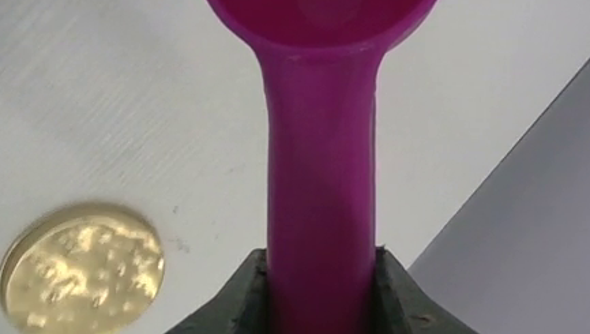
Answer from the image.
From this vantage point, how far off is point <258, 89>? About 34.2 centimeters
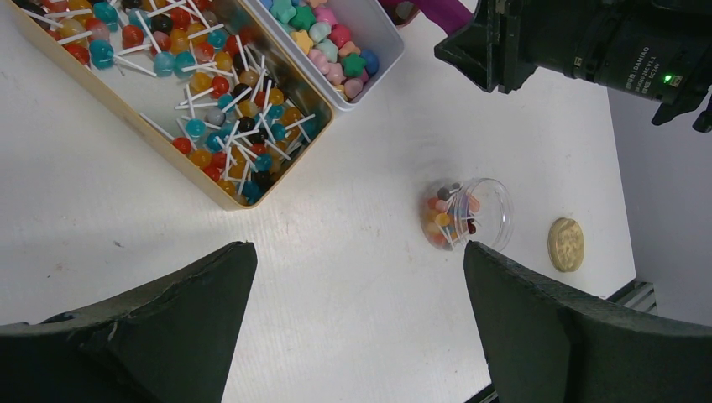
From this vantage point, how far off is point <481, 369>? About 45.2 centimeters
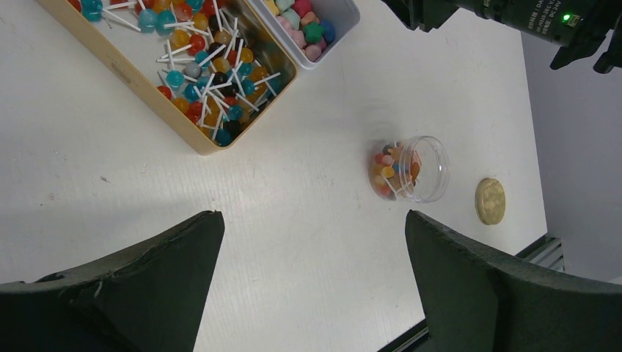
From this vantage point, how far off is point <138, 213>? About 26.2 centimeters
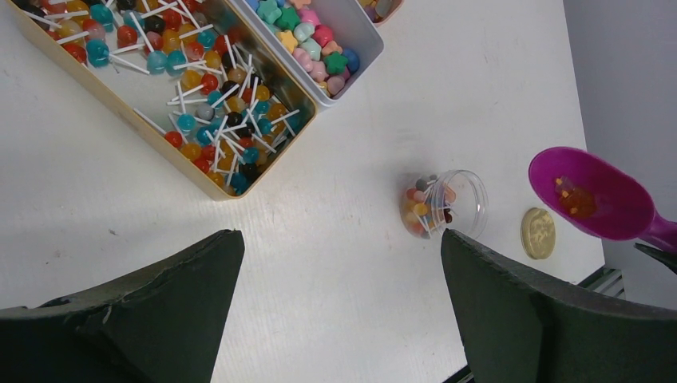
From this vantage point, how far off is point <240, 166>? About 30.2 centimeters
